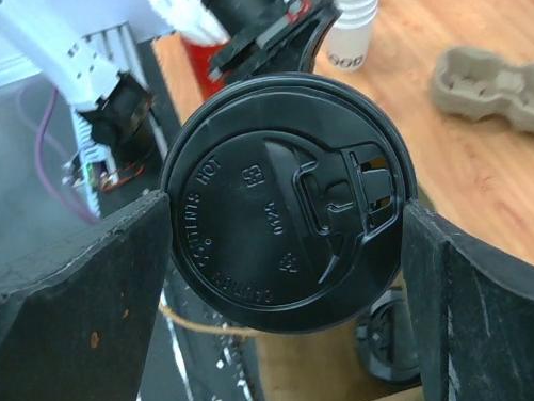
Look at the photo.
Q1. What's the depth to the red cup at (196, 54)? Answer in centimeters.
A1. It's roughly 64.0 centimeters from the lens.

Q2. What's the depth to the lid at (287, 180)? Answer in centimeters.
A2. It's roughly 14.3 centimeters from the lens.

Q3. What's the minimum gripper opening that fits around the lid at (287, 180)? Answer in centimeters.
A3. 7.7 centimeters, roughly.

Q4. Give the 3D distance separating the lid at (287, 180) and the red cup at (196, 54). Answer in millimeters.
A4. Somewhere around 536 millimeters.

